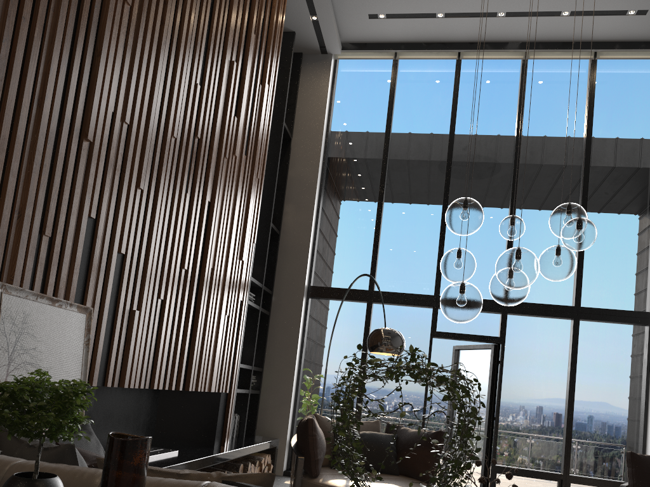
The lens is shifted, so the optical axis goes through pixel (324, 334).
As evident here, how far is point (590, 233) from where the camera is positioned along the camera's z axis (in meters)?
3.02

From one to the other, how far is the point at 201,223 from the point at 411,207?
146 inches

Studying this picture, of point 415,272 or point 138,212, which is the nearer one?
point 138,212

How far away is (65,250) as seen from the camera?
295 cm

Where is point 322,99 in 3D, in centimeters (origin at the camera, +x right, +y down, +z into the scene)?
(-4, -321, 762)

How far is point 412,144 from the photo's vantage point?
7593mm

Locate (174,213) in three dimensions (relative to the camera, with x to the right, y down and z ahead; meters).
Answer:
(-1.11, -0.89, 4.11)

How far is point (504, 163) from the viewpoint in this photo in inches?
289

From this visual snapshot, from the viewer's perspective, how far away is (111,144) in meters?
3.27

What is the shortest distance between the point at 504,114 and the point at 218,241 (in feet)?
15.3

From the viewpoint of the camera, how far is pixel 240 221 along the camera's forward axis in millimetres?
5472

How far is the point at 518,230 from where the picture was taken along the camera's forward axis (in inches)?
144

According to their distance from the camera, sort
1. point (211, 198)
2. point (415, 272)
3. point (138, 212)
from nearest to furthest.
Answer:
point (138, 212) < point (211, 198) < point (415, 272)

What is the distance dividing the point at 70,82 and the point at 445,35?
5.95m

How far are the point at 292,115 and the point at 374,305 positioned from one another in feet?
9.37

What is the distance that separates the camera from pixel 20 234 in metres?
2.62

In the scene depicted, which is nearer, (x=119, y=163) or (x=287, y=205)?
(x=119, y=163)

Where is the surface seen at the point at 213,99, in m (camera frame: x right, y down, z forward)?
(-0.92, -1.94, 4.58)

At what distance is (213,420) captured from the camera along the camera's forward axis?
17.9ft

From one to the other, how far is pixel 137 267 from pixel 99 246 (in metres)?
0.47

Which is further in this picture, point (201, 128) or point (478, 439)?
point (201, 128)

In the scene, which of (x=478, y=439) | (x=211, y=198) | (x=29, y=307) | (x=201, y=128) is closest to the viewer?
(x=478, y=439)

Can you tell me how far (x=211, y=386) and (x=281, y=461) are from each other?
2.35 meters
